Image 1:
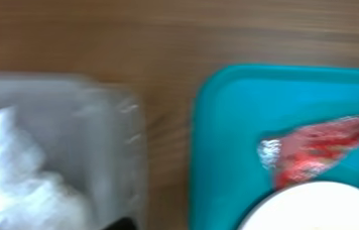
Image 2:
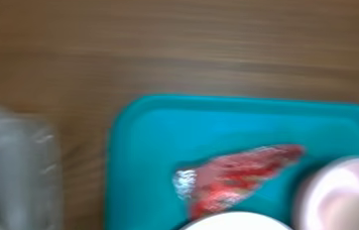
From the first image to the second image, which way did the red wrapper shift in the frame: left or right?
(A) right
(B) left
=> B
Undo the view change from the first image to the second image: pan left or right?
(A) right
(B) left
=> B
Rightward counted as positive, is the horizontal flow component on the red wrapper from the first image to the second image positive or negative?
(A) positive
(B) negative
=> B
